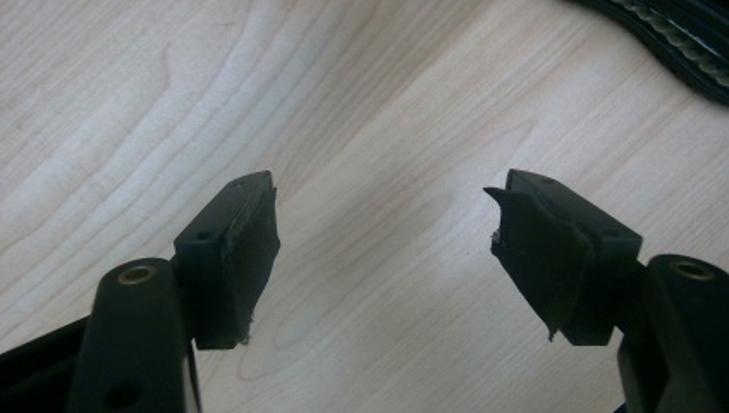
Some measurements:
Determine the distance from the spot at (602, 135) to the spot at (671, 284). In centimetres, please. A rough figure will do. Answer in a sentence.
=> Going straight from the spot at (602, 135) to the spot at (671, 284) covers 12 centimetres.
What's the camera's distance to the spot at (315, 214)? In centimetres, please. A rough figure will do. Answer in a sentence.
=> Along the camera's viewing axis, the spot at (315, 214) is 17 centimetres out.
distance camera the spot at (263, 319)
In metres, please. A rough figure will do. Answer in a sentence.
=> Along the camera's viewing axis, the spot at (263, 319) is 0.17 metres out.
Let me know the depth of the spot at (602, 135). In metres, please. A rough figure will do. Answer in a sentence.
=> The spot at (602, 135) sits 0.17 metres from the camera.
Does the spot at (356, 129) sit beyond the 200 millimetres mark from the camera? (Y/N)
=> N.
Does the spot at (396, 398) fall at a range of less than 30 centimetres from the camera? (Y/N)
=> Y.
